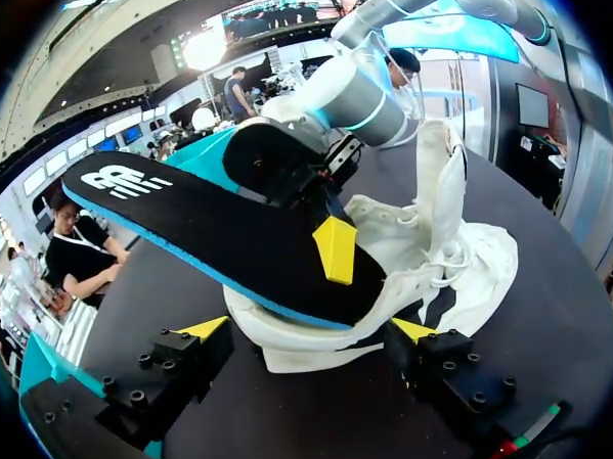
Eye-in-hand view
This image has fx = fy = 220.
Find which of pixel (426, 95) and pixel (407, 187) lies farther from the camera. Answer in JSON.
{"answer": "pixel (426, 95)"}
How much more distant than pixel (444, 326) is pixel (260, 364), in millimetres? Answer in JSON.
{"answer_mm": 50}
What is the distance between pixel (260, 364) and pixel (251, 366), measured point to point, in millimetres? Answer in JSON.
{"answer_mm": 11}
Tell me the distance from the viewpoint to pixel (173, 238). (Unit: millimetres) Answer in JSON.
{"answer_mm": 82}
What is the depth value of pixel (266, 163), in millimetres? Answer in JSON.
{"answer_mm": 183}
What is the depth value of pixel (251, 366), in millimetres? Answer in JSON.
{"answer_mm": 181}
